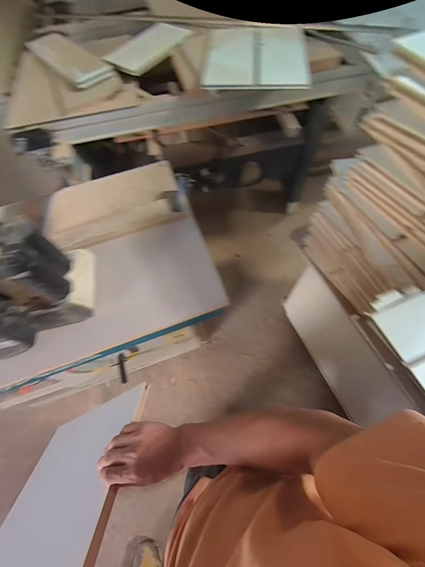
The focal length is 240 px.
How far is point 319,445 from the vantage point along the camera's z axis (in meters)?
0.309

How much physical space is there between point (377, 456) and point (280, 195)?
187.8 centimetres

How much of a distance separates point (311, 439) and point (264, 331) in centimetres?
116.1

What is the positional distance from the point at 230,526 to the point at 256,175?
5.146 feet

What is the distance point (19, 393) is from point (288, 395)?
4.094 ft

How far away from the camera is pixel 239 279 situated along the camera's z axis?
1519mm

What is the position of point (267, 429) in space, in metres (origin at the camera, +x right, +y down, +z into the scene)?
(0.079, 0.209, 0.346)

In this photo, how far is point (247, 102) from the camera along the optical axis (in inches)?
43.82

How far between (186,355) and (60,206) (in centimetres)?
102.5

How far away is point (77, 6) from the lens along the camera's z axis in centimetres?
150.0

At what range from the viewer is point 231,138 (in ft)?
4.311

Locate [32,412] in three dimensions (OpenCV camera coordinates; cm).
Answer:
(-112.1, 80.4, 150.4)

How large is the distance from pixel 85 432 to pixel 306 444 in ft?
1.823

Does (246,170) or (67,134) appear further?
(246,170)

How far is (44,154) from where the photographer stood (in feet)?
3.468

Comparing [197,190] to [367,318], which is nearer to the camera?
[367,318]

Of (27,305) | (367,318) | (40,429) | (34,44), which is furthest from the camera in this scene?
(40,429)

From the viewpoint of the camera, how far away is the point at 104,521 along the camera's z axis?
35.6cm

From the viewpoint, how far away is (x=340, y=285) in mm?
891

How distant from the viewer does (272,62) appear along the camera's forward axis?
843 millimetres

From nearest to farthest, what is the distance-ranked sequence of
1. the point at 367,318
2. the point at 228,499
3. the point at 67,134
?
the point at 228,499, the point at 367,318, the point at 67,134

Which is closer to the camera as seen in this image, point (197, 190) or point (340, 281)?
point (340, 281)

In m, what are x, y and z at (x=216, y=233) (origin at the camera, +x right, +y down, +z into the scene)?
(0.026, -0.357, 1.715)
